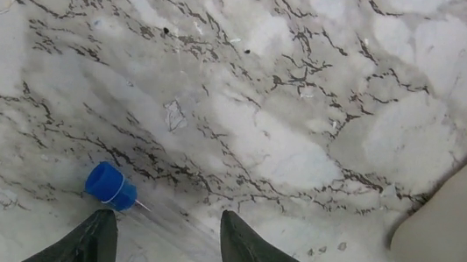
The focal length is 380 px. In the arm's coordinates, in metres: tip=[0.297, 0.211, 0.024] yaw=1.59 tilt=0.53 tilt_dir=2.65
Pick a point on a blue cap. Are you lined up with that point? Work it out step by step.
Blue cap: pixel (108, 185)
Where the gripper would land: (161, 205)
Offset right in the picture ≈ -0.022 m
Offset up in the picture ≈ 0.016 m
Picture right, in the arm's axes = (cos(yaw), sin(yaw)) = (cos(1.59), sin(1.59)) = (-0.019, 1.000)
Picture up, in the arm's axes = (-sin(yaw), cos(yaw)) = (-1.000, -0.019)
Move = offset right × picture right + offset up × picture up = -0.022 × (-0.019, 1.000) + 0.016 × (-1.000, -0.019) = (-0.016, -0.022) m
Goal = tip + move = (0.297, 0.211) + (-0.016, -0.022) = (0.281, 0.189) m
Distance to move = √((-0.016)² + (-0.022)²) = 0.027 m
Lined up (within 0.02 m)? 0.027 ≥ 0.02, so no
